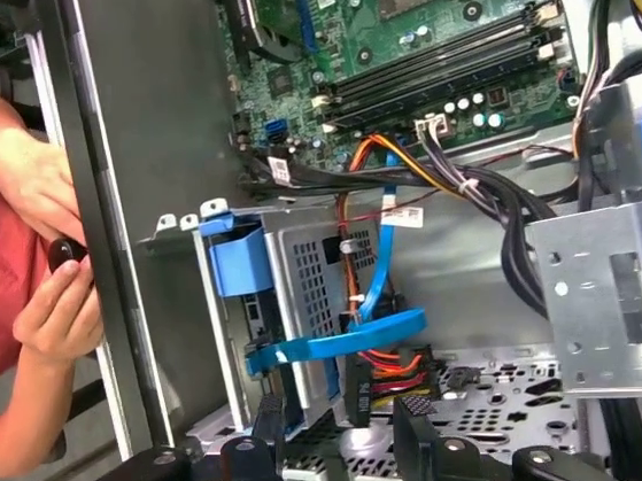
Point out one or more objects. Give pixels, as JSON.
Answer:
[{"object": "blue cable", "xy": [349, 341]}]

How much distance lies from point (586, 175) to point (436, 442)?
0.513ft

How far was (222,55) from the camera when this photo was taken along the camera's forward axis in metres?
0.38

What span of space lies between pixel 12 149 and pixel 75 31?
1.084ft

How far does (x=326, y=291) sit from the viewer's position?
0.26 m

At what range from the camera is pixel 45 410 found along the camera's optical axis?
577 millimetres

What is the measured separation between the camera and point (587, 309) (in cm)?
14.9

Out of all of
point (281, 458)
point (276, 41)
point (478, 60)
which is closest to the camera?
point (281, 458)

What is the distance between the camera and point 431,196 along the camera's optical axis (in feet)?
1.09

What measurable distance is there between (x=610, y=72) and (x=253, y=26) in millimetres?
212

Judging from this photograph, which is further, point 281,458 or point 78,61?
point 78,61

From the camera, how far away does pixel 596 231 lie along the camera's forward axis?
14.5 centimetres

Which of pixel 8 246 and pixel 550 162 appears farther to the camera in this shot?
pixel 8 246

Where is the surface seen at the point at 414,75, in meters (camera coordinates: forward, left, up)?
(0.303, -0.062, 0.110)

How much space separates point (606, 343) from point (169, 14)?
1.107ft

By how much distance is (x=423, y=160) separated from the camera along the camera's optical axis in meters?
0.27

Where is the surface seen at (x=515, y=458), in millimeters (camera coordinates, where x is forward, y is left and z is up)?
(113, -48, -54)

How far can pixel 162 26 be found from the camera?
0.32 meters
